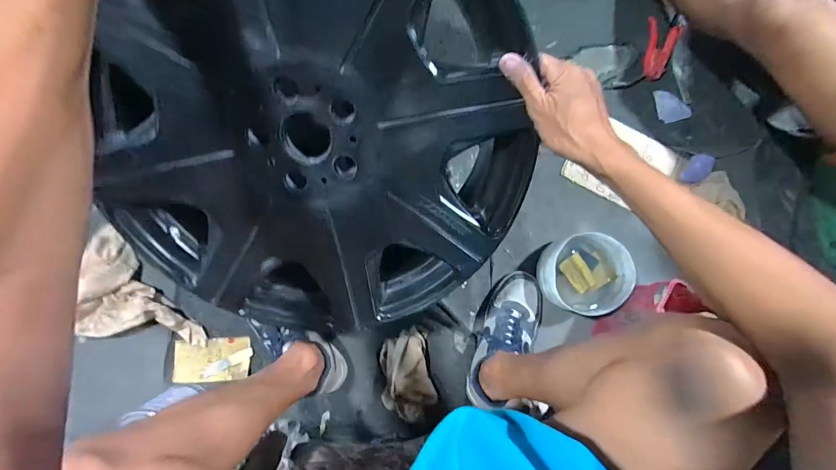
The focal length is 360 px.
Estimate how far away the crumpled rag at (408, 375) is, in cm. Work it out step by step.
Edges: (403, 330), (421, 422)
Actual size ~ 18.0 cm
Apparent size = sqrt((421 - 403)**2 + (422 - 330)**2) = 94 px
Distance = focal length * actual size / apparent size = 360 * 18.0 / 94 = 68.9 cm
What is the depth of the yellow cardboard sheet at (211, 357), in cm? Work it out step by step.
Edges: (173, 358), (252, 354)
Actual size ~ 15.6 cm
Apparent size = sqrt((252 - 173)**2 + (358 - 354)**2) = 79 px
Distance = focal length * actual size / apparent size = 360 * 15.6 / 79 = 71.1 cm
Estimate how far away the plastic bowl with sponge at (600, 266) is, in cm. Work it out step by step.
Edges: (535, 274), (636, 274)
Actual size ~ 19.9 cm
Apparent size = 636 - 535 = 101 px
Distance = focal length * actual size / apparent size = 360 * 19.9 / 101 = 70.9 cm
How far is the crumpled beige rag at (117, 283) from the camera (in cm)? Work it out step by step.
Edges: (75, 333), (206, 333)
Actual size ~ 24.9 cm
Apparent size = 206 - 75 = 131 px
Distance = focal length * actual size / apparent size = 360 * 24.9 / 131 = 68.4 cm
